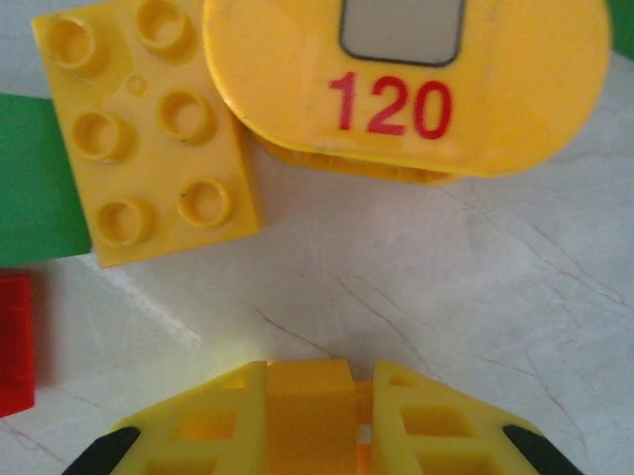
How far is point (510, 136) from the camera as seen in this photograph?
0.198ft

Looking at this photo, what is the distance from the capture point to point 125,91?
0.070 m

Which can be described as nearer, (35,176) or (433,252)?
(35,176)

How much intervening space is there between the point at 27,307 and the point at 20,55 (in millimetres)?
58

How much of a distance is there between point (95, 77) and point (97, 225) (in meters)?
0.027

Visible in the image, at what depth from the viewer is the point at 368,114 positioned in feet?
0.196

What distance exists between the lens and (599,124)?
3.61 inches

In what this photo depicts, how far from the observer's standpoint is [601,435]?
99 millimetres

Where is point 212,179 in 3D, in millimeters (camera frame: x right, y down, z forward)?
(-18, -11, 70)

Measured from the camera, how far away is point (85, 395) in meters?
0.097

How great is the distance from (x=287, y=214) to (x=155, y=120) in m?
0.036

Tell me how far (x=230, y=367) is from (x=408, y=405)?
1.81 inches

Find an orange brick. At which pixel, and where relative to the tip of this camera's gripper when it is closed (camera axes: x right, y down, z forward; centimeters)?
(307, 401), offset (-0.2, -0.3, -1.5)

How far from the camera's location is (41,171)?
74mm

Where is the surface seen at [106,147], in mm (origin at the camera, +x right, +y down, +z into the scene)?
(-39, -17, 73)

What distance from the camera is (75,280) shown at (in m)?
0.094
